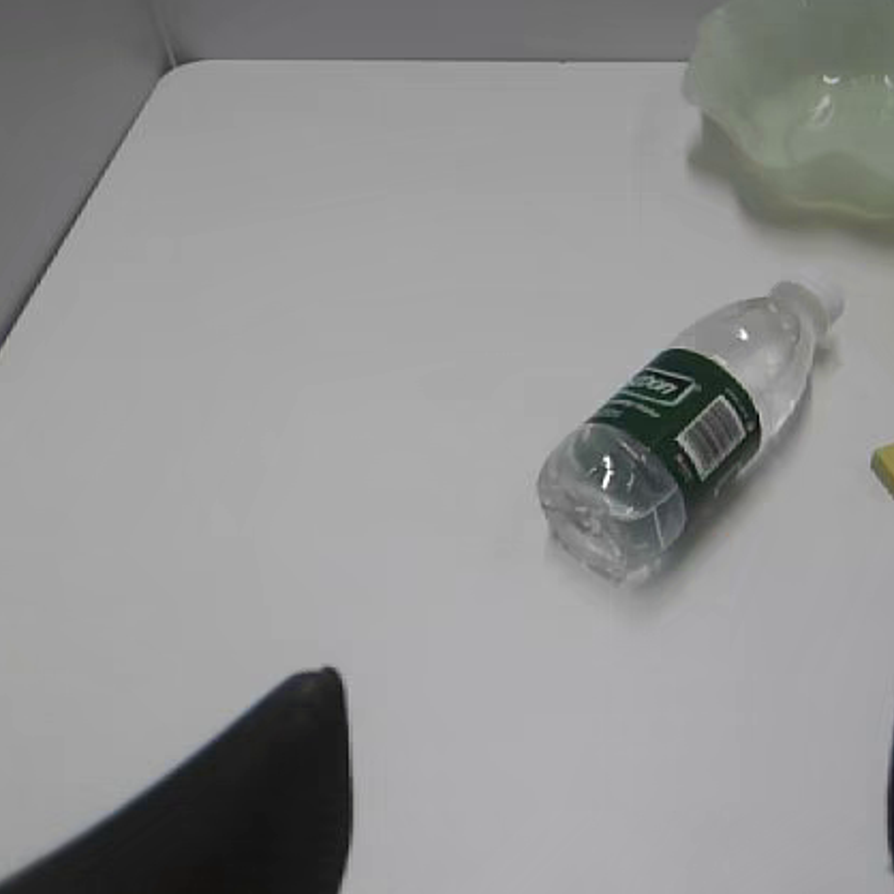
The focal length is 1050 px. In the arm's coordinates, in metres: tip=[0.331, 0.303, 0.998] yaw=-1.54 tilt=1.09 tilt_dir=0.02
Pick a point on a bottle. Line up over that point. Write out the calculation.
Bottle: at (681, 428)
Going straight down, the gripper lands: below the image
Offset right in the image ≈ 0.033 m
Offset up in the image ≈ 0.217 m
Image right, in the arm's axes = (cos(yaw), sin(yaw)) = (cos(-1.54), sin(-1.54)) = (0.031, -1.000)
Image up, in the arm's axes = (-sin(yaw), cos(yaw)) = (1.000, 0.031)
Move = offset right × image right + offset up × image up = 0.033 × (0.031, -1.000) + 0.217 × (1.000, 0.031) = (0.218, -0.026) m
New position = tip + move = (0.331, 0.303) + (0.218, -0.026) = (0.549, 0.277) m
Distance to move = √(0.218² + (-0.026)²) = 0.220 m
Lined up to begin with (within 0.02 m)? 0.220 ≥ 0.02, so no
